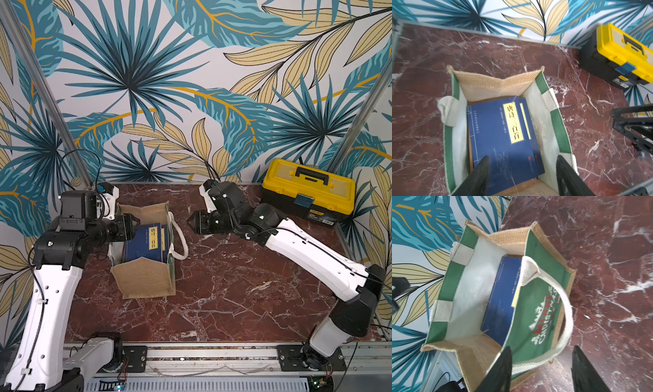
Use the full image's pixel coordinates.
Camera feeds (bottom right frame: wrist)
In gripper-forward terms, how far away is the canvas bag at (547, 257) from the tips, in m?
It's 0.181 metres.

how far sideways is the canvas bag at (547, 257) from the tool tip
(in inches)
Around 0.4 inches to the right.

